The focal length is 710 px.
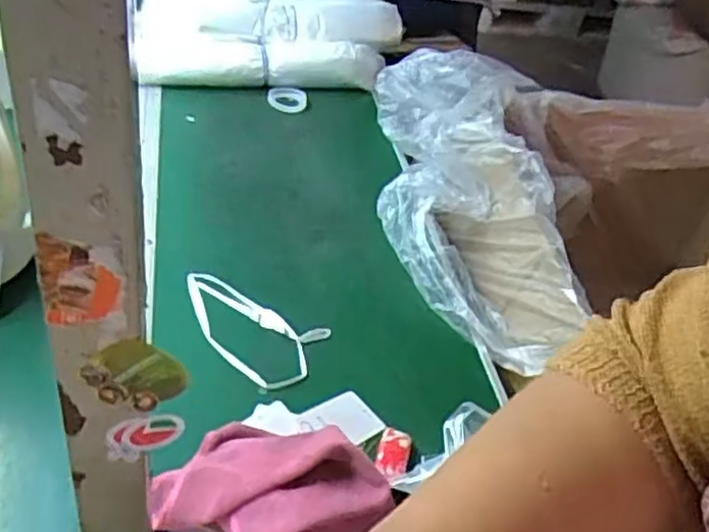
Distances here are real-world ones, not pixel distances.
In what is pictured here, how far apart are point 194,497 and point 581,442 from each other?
12.38 inches

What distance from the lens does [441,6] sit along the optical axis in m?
2.109

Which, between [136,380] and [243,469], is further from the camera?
[243,469]

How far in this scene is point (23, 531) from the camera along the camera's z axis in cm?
52.4

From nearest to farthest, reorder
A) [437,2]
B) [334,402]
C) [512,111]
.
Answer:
[334,402] → [512,111] → [437,2]

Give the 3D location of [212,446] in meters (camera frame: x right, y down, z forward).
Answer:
(-0.116, 0.148, 0.579)

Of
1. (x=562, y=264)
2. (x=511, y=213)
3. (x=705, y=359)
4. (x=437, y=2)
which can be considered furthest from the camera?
(x=437, y=2)

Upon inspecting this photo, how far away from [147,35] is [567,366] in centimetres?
94.9

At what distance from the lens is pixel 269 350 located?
69.1 cm

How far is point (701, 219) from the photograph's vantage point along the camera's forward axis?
117.6 cm

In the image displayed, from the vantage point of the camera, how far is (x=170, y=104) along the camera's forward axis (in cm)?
101.7

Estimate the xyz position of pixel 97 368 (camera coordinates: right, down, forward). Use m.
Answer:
(-0.091, 0.036, 0.250)

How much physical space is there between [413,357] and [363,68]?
59.0cm

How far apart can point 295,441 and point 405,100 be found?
1.949 feet

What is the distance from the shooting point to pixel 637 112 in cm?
105.9

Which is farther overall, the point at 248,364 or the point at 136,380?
the point at 248,364

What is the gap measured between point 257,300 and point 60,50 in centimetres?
57.4

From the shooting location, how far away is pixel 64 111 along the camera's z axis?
183 millimetres

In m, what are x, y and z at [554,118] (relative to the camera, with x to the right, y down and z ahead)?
(0.286, -0.211, 1.039)

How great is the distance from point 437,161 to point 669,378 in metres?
0.626

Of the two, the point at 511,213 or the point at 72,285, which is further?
the point at 511,213

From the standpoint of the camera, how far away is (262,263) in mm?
779

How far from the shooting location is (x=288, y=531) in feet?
1.658
